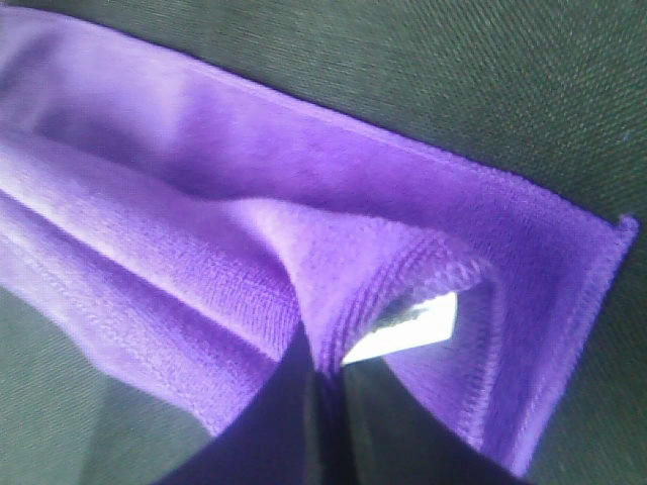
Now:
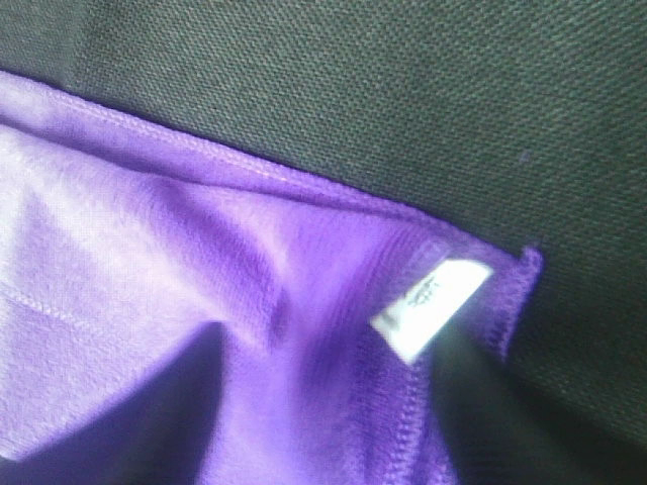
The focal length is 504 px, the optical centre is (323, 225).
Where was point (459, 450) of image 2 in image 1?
on the gripper
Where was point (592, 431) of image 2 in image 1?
on the gripper
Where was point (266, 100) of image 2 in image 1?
[380, 67]
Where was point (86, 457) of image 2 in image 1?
on the gripper
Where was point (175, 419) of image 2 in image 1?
on the gripper
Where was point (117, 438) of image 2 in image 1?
on the gripper
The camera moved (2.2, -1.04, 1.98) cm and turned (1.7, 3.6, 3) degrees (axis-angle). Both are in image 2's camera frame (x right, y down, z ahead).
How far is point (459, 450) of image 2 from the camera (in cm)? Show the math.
Same point in image 1: it moves with the camera, so can't triangulate
Estimated depth: about 10.3 cm
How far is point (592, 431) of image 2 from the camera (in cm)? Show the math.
Same point in image 1: it moves with the camera, so can't triangulate
Estimated depth: about 7.2 cm
